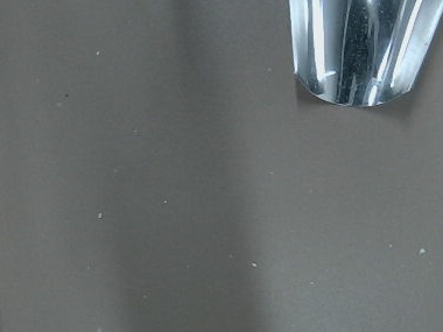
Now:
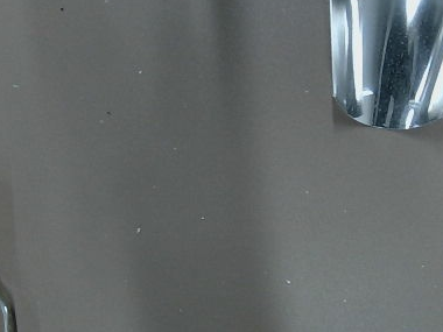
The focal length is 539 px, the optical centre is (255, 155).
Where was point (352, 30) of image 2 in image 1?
[312, 6]
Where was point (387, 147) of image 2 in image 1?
[352, 125]
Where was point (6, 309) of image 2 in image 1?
out of view
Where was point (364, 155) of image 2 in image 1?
[329, 134]
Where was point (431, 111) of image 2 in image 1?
[395, 86]
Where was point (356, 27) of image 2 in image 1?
[316, 2]
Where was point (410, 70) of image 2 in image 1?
[374, 45]
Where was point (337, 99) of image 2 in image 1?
[299, 77]
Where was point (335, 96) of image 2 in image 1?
[297, 73]
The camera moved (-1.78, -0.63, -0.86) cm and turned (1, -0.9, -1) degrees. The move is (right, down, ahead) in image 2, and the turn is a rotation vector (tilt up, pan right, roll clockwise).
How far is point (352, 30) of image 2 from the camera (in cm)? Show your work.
Same point in image 1: (312, 6)
Lens distortion: small
Without the rotation = (312, 6) rotated by (-1, 0.9, 1) degrees = (323, 17)
Parallax in x = 323 - 352 = -29 px
Pixels from centre = 323 - 255 = 68 px
Depth = (focal length · move right - pixels from centre · move ahead) / parallax = (539 · (-1.78) - 68 · (-0.86)) / (-29) = (-959.42 - (-58.48)) / (-29) = -900.94 / (-29) = 31.1 cm
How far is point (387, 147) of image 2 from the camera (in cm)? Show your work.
Same point in image 1: (352, 125)
Lens distortion: small
Without the rotation = (352, 125) rotated by (-1, 0.9, 1) degrees = (361, 136)
Parallax in x = 361 - 387 = -26 px
Pixels from centre = 361 - 255 = 106 px
Depth = (focal length · move right - pixels from centre · move ahead) / parallax = (539 · (-1.78) - 106 · (-0.86)) / (-26) = (-959.42 - (-91.16)) / (-26) = -868.26 / (-26) = 33.4 cm
